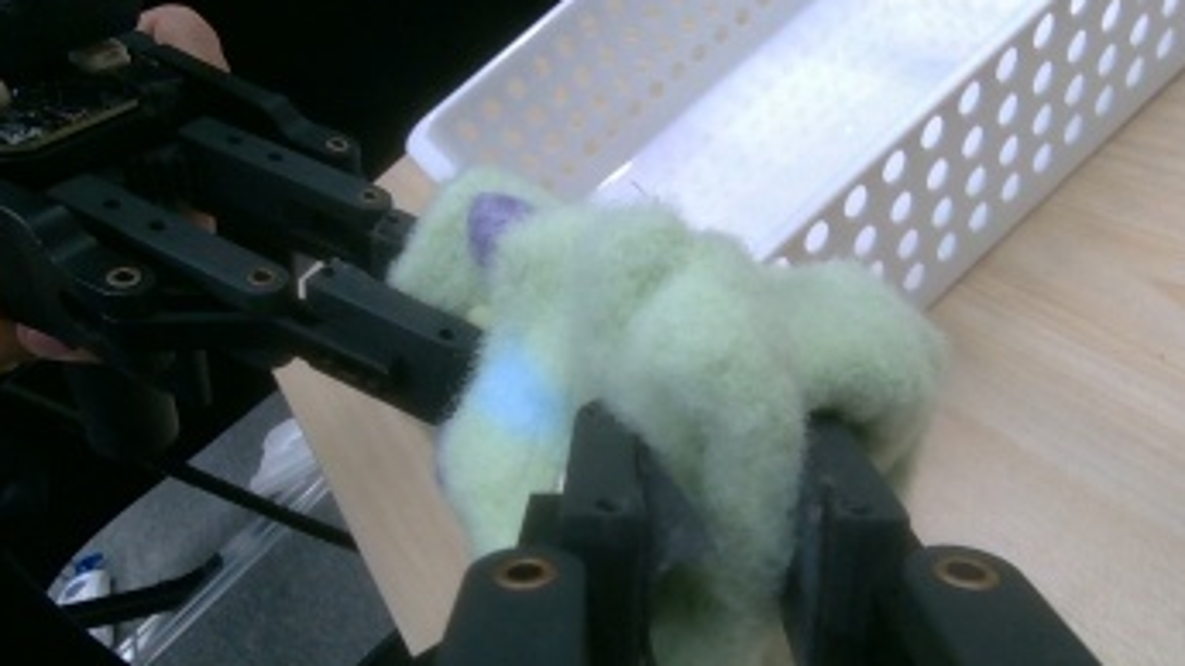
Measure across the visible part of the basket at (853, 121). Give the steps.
Physical size ≈ 26.2 cm
Edge pixels: (410, 147), (1093, 147)
Size in pixels = 1093 − 410 = 683 px
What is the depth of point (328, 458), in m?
0.36
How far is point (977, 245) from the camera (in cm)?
25.2
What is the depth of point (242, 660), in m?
1.17
